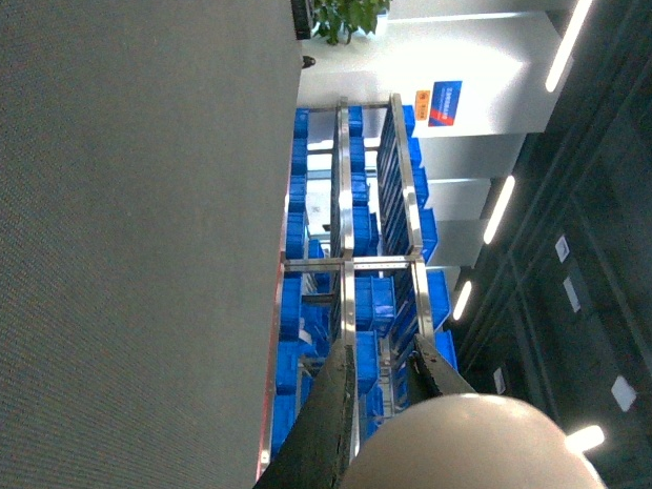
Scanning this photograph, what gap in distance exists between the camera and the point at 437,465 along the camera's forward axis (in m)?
0.065

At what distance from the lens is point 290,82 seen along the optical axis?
1.059 m

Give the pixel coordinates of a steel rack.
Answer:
(348, 257)

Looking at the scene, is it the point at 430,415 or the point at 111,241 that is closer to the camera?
the point at 430,415

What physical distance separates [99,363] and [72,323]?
0.038m

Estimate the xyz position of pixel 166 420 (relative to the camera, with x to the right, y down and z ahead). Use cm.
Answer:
(-13.5, 14.9, 35.4)

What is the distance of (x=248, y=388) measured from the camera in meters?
0.630

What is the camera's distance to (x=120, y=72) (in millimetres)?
290

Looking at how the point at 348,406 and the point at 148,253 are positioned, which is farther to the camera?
the point at 148,253

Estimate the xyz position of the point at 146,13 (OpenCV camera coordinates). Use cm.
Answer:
(-13.9, -18.0, 33.0)

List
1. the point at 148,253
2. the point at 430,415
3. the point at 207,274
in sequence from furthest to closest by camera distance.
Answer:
1. the point at 207,274
2. the point at 148,253
3. the point at 430,415

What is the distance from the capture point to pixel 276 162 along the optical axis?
2.901ft

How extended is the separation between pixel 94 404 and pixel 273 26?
2.635 feet

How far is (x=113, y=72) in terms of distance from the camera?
0.923 feet

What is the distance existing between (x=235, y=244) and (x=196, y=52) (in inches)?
9.56

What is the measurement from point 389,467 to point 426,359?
2.8 cm

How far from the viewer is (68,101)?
0.236 meters

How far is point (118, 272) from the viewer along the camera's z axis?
0.940 feet
